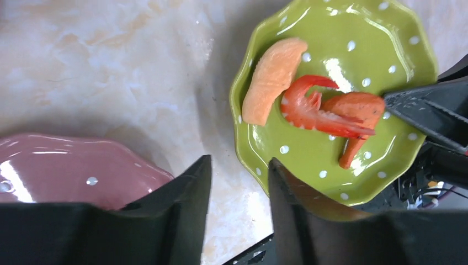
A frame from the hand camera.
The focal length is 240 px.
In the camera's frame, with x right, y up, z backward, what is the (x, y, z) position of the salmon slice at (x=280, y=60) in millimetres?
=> (33, 57, -187)
